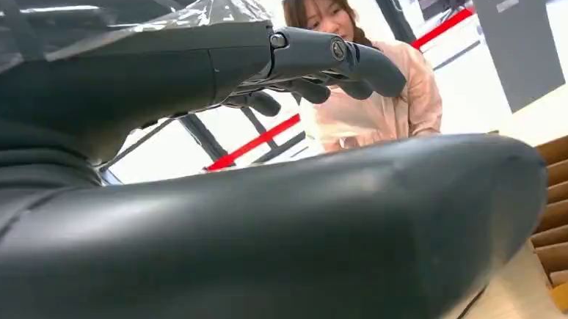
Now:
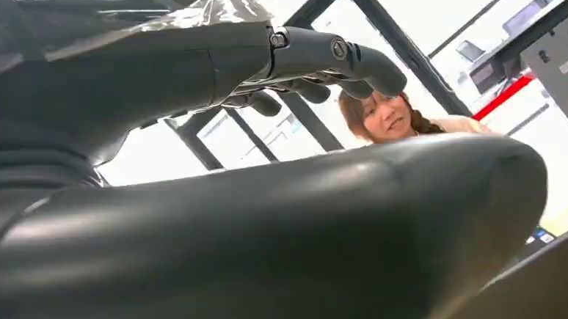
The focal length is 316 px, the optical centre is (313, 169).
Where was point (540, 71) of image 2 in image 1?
[480, 7]
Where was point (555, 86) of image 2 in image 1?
[489, 25]
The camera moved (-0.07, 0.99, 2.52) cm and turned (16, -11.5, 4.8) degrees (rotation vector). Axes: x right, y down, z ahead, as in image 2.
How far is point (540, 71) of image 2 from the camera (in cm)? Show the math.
Match in image 1: (480, 7)
Lens distortion: small
Without the rotation = (480, 7) rotated by (-16, 11.5, -4.8) degrees = (536, 78)
Disparity in y = 78 - 71 = 7 px, too small to triangulate
Estimated depth ≈ 108.7 cm
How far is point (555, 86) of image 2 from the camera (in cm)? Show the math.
Match in image 1: (489, 25)
Lens distortion: small
Without the rotation = (489, 25) rotated by (-16, 11.5, -4.8) degrees = (551, 93)
Disparity in y = 93 - 86 = 7 px, too small to triangulate
Estimated depth ≈ 108.6 cm
